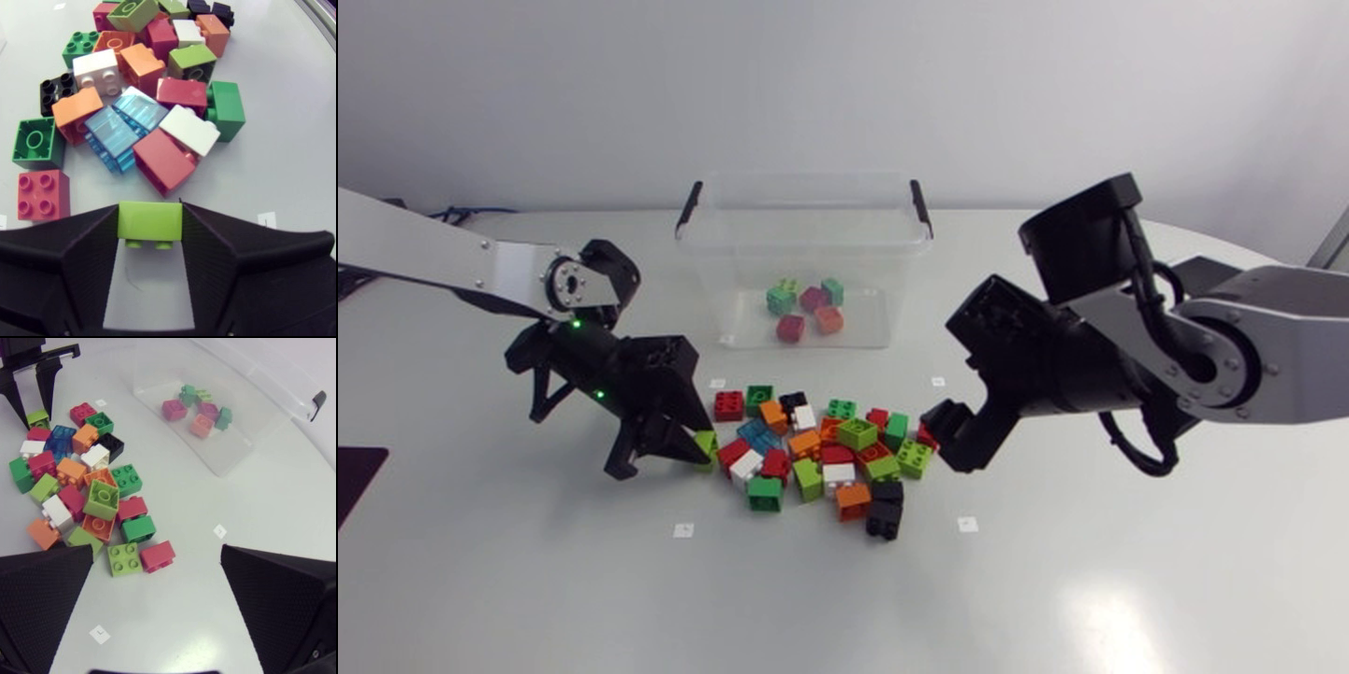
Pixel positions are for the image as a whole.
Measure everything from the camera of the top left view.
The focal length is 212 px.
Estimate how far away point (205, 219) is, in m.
0.069
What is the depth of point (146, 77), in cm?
13.8
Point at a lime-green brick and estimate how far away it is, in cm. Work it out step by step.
Pixel: (149, 224)
Edges: (149, 241), (150, 201)
Size in pixels = sqrt((150 - 149)^2 + (241 - 201)^2) = 40 px
Physical size ≈ 2.0 cm
Depth = focal length * physical size / size in pixels = 212 * 2.0 / 40 = 10.6 cm
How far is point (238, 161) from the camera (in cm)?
14.5
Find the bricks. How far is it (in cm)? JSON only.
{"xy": [138, 84], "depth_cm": 14.2}
